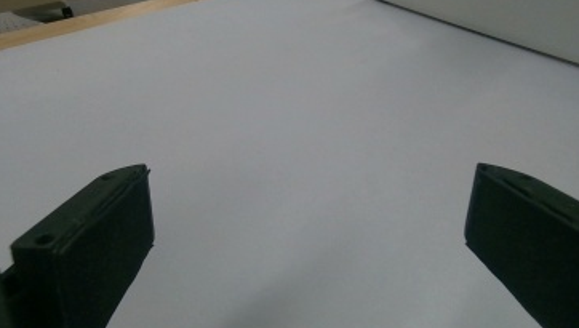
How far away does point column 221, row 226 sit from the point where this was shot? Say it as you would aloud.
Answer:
one hundred seventy-six millimetres
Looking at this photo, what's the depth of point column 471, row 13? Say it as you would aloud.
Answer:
three hundred sixty-three millimetres
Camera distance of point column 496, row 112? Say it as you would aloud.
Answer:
two hundred sixty-six millimetres
